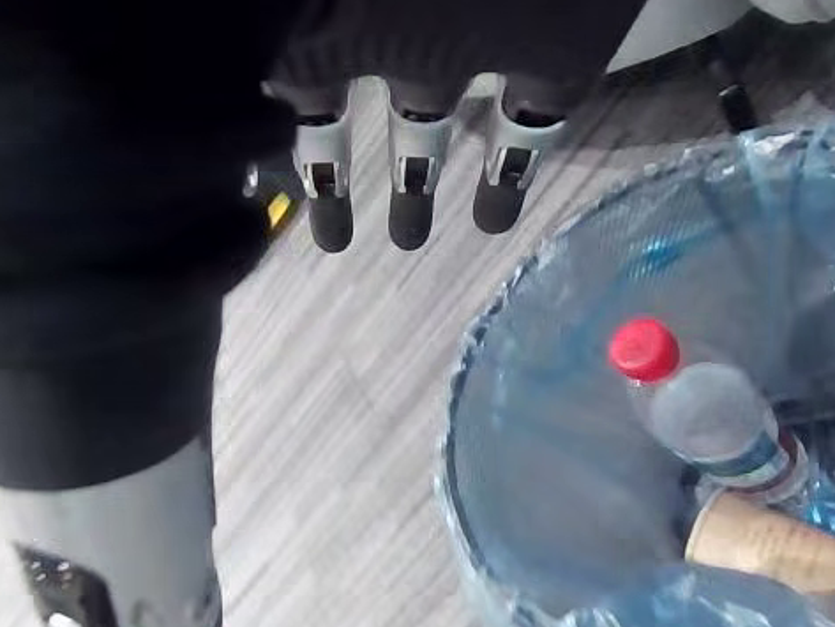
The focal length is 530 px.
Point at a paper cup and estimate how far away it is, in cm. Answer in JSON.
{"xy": [744, 536], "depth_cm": 29.7}
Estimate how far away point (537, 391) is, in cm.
29.0
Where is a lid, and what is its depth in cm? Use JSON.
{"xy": [641, 348], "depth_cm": 24.5}
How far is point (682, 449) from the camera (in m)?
0.277
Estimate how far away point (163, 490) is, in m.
0.069
